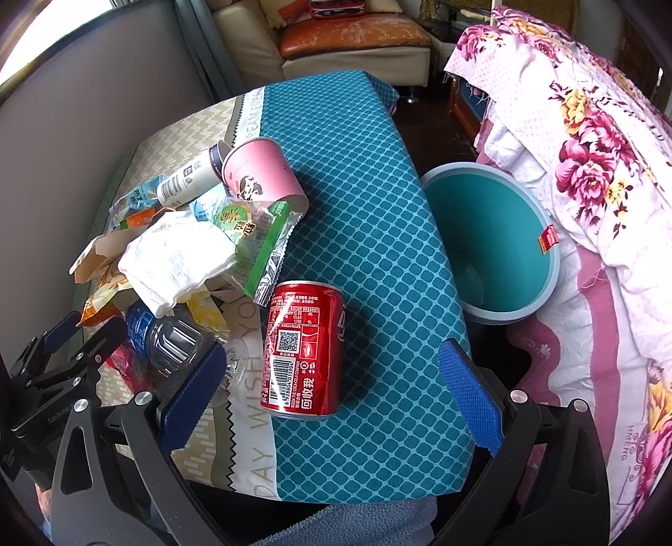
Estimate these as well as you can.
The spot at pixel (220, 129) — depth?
about 36.6 centimetres
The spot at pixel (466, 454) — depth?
about 15.0 centimetres
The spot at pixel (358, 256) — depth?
about 23.6 centimetres
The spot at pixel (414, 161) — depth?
about 91.5 centimetres
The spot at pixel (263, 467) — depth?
about 16.5 centimetres
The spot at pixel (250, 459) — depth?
about 17.2 centimetres
